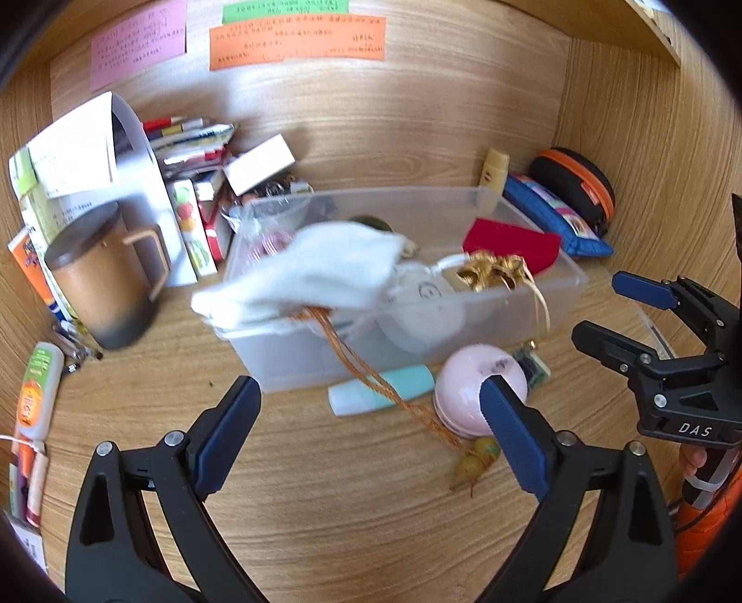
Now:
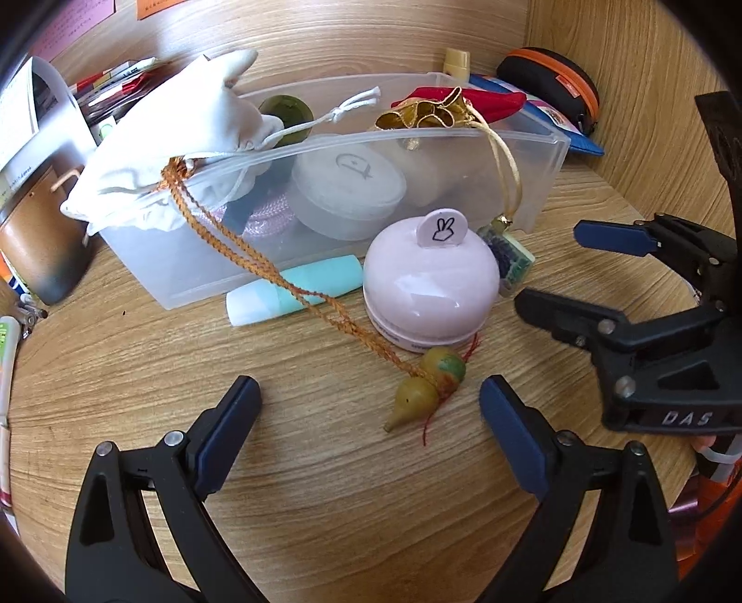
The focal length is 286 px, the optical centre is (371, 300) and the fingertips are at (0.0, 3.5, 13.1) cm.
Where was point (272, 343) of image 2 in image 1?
[366, 429]
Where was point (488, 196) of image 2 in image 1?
[523, 318]
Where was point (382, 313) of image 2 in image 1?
[449, 413]
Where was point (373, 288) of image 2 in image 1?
[443, 395]
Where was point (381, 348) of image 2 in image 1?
[448, 436]
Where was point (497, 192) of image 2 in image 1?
[531, 321]
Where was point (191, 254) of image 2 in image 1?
[294, 349]
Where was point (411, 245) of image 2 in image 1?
[470, 367]
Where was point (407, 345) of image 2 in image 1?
[464, 434]
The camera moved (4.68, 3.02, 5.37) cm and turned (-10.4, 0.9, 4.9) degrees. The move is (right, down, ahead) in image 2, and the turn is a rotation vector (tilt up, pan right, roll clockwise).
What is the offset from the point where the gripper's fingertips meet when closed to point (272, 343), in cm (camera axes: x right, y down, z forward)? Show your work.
Same point in image 1: (366, 429)
Lens distortion: small
With the camera's turn undone = (366, 429) rotated by (10.4, -0.9, -4.9) degrees = (370, 371)
Shift in x = 370 - 272 = 98 px
Pixels from centre = 370 - 371 = -1 px
Depth = (focal length * move right - pixels from centre * move ahead) / shift = (286 * 4.68 - (-1) * 5.37) / 98 = (1338.48 - (-5.37)) / 98 = 1343.85 / 98 = 13.7 cm
Right of the camera ≈ -5.0 cm
Down from the camera ≈ 2.2 cm
Offset = (right, down, depth) - fingertips = (-5.0, 2.2, 13.7) - (0.0, 3.5, 13.1) = (-5.0, -1.3, 0.6) cm
Between the fingers? maybe
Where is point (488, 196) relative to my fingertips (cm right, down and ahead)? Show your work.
Same point in image 1: (523, 318)
Lens distortion: too large to triangulate
Depth ≈ 14.5 cm
Right of the camera ≈ 6.6 cm
Down from the camera ≈ -5.9 cm
Offset = (right, down, depth) - fingertips = (6.6, -5.9, 14.5) - (0.0, 3.5, 13.1) = (6.6, -9.4, 1.4) cm
Between the fingers? no
